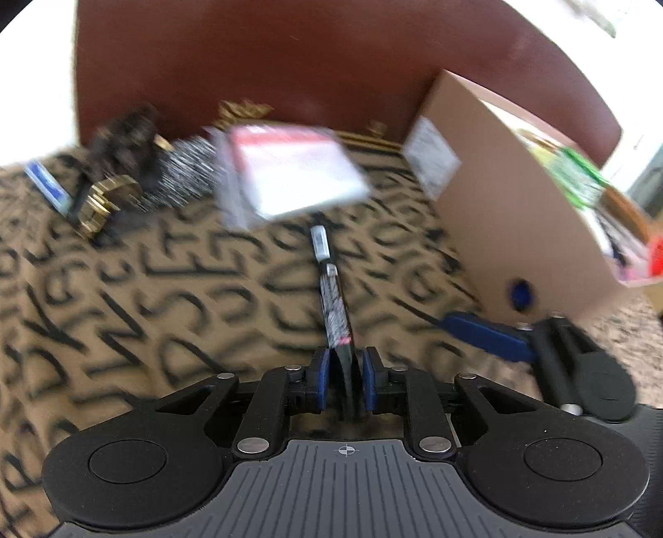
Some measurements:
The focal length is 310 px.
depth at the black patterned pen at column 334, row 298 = 17.6cm
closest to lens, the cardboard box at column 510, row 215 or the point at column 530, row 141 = the cardboard box at column 510, row 215
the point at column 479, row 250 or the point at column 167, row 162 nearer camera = the point at column 167, row 162
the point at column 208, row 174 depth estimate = 19.6cm
